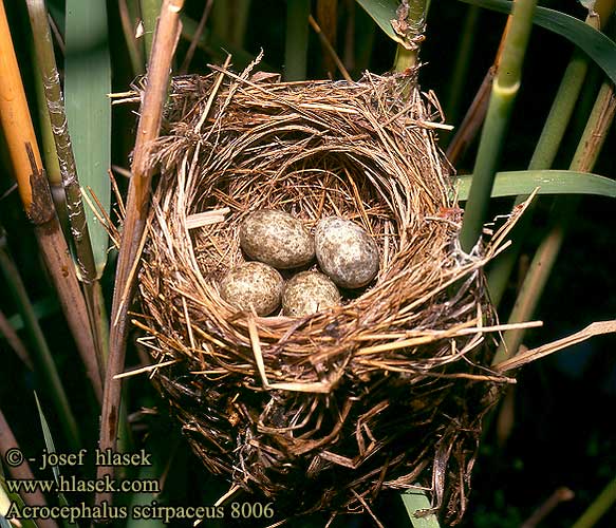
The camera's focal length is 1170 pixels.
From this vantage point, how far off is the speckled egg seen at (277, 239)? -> Roughly 0.265 m
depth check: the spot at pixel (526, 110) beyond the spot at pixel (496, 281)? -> Yes
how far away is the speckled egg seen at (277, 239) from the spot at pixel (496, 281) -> Roughly 0.055 m
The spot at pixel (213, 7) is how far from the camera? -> Roughly 0.243 m
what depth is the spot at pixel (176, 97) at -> Roughly 0.234 m
